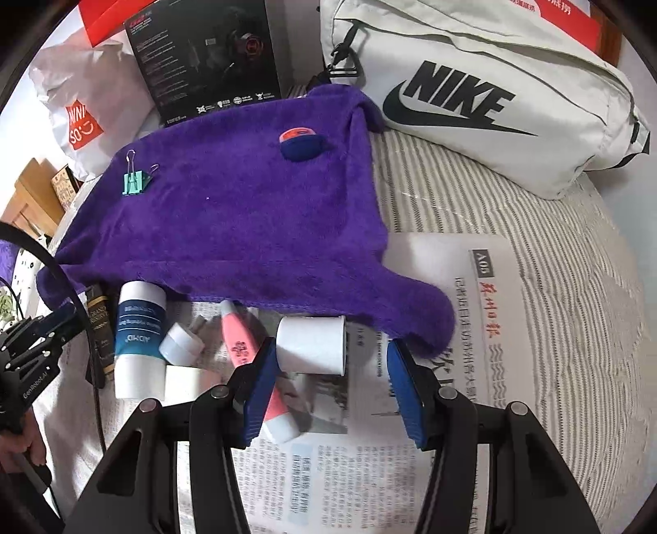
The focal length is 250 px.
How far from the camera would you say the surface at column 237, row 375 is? About 8.4 cm
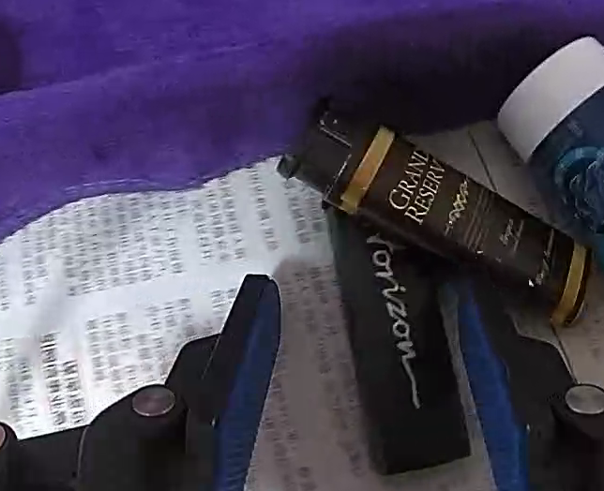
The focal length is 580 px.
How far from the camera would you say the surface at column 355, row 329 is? About 12.3 cm
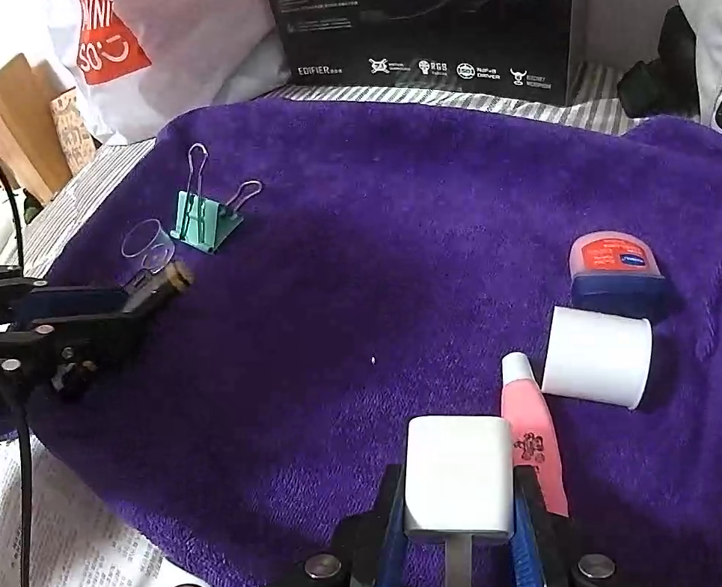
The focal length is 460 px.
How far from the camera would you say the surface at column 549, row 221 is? About 18.3 cm
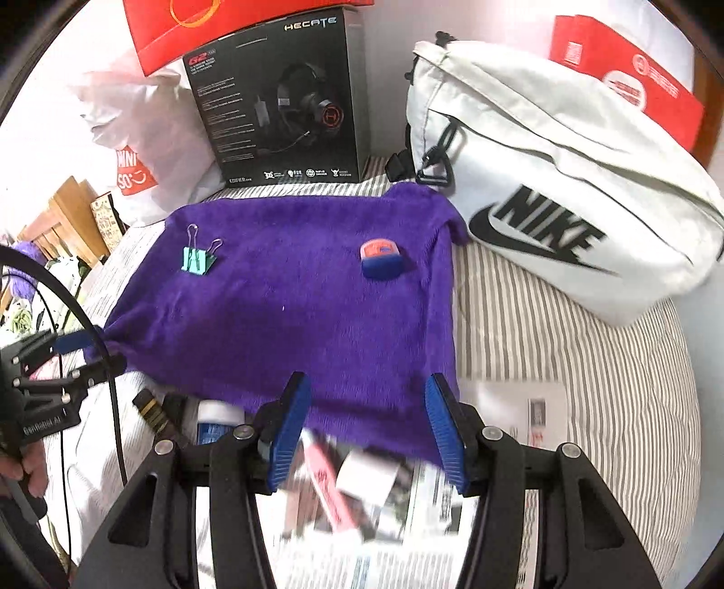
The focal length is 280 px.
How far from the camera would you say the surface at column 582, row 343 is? About 19.6 cm
